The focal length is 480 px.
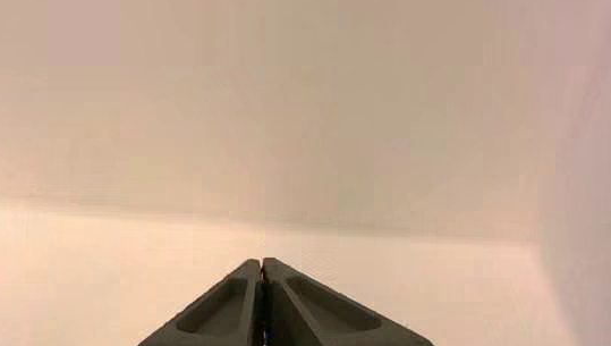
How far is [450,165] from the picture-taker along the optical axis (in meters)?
0.46

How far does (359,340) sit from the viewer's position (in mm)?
85

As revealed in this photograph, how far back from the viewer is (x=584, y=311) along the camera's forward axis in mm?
413

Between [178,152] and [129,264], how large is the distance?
12.2cm

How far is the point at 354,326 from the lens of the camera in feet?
0.31

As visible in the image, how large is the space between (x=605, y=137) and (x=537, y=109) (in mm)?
55

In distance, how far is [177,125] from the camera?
0.45 metres

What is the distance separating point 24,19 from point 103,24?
0.245ft

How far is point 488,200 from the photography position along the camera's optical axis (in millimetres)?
479

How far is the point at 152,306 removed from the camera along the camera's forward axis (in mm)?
423

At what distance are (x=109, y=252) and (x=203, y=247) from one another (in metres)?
0.10

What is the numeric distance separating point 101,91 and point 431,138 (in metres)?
0.31

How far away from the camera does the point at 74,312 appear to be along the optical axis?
1.350 ft

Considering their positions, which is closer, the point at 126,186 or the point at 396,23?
the point at 396,23

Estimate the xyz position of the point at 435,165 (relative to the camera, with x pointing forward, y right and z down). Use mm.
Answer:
(460, 116, -7)

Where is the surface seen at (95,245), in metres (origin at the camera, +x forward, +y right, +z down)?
(0.472, -0.217, 0.075)

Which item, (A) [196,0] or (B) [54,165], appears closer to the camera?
(A) [196,0]

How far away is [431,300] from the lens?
44.7 centimetres

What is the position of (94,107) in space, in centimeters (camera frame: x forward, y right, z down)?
(44.5, -20.4, -6.4)

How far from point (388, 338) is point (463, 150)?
0.39m

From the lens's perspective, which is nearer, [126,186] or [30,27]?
[30,27]
